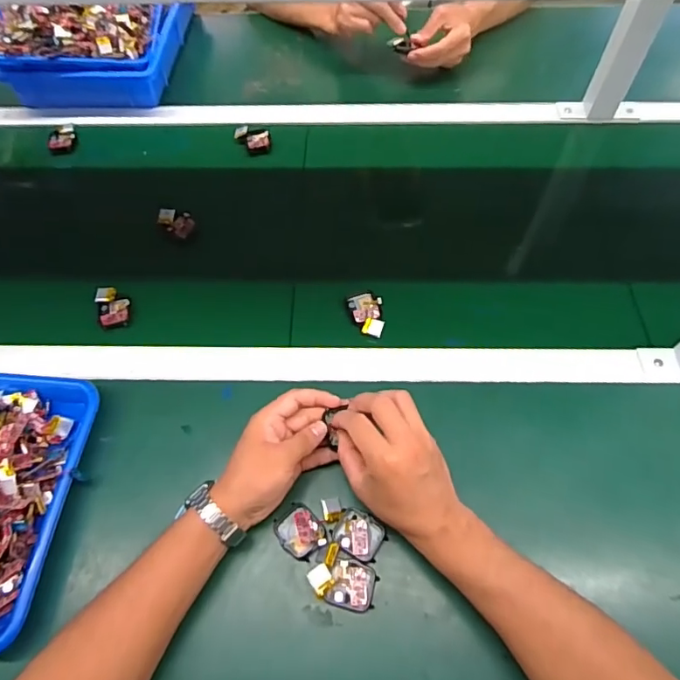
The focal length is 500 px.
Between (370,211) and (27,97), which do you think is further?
(370,211)

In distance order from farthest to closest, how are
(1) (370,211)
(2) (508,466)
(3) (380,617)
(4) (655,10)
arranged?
1. (1) (370,211)
2. (4) (655,10)
3. (2) (508,466)
4. (3) (380,617)

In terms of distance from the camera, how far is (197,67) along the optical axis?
926mm

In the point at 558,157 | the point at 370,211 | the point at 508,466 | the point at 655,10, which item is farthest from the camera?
the point at 370,211

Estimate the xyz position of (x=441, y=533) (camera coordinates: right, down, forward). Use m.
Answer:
(0.083, 0.157, 0.405)

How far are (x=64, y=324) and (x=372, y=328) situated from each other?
38.9 cm

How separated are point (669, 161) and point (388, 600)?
73.3 cm

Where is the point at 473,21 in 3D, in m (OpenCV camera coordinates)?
(0.208, -0.497, 0.777)

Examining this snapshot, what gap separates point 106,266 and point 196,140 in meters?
0.47

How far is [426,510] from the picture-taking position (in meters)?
0.41

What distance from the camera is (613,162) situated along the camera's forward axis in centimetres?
78.8

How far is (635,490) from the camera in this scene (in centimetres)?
47.9

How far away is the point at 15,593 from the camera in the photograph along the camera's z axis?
17.11 inches

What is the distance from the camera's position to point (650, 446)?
0.50m

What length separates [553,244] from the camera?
91.8 centimetres

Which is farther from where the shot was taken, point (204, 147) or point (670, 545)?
point (204, 147)

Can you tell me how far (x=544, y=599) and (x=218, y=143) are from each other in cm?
69.6

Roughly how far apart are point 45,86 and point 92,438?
57.1 centimetres

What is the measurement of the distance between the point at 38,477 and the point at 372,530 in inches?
12.76

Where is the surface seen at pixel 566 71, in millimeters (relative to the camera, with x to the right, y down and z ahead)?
(364, -432, 800)

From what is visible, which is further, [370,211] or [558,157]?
[370,211]

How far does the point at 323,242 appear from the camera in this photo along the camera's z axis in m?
1.12

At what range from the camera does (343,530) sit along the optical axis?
0.46 meters
